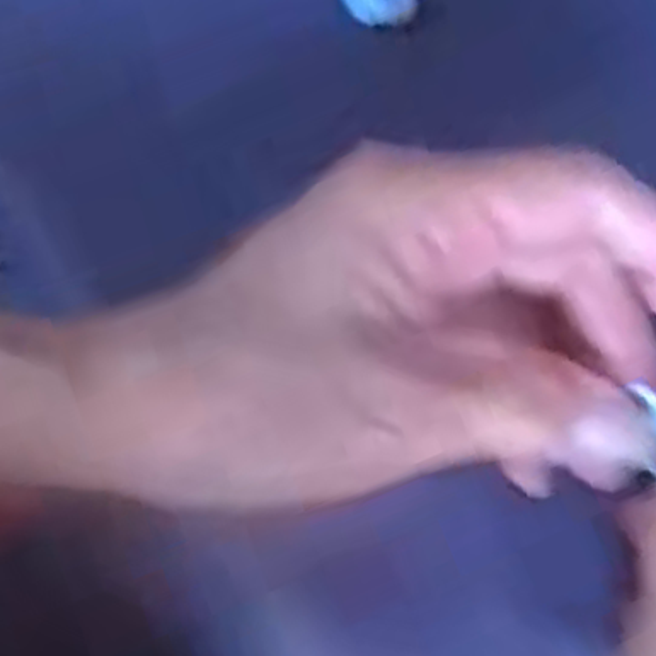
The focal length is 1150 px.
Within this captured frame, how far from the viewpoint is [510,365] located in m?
0.233

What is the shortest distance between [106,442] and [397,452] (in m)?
0.058

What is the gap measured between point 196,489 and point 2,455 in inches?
1.67

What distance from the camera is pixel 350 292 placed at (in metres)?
0.228

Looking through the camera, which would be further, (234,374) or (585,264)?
(585,264)

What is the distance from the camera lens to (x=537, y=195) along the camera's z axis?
230 mm

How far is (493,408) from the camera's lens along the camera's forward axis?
0.226 m

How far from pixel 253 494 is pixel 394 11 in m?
0.184

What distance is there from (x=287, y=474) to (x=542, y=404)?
0.052m

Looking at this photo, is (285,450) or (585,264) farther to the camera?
(585,264)

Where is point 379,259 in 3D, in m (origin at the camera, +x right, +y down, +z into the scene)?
(0.010, -0.014, 0.231)

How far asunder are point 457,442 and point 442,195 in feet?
0.162

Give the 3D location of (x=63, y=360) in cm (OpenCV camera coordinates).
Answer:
(-5.5, 0.7, 24.0)

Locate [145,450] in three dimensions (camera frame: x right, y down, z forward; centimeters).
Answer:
(-3.6, 2.4, 23.1)

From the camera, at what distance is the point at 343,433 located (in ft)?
0.729

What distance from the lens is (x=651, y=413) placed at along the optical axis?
0.238 m

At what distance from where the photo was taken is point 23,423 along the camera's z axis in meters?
0.236

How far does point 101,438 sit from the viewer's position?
23.1cm

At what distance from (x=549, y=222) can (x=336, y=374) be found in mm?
55

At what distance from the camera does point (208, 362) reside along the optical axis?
0.227 metres
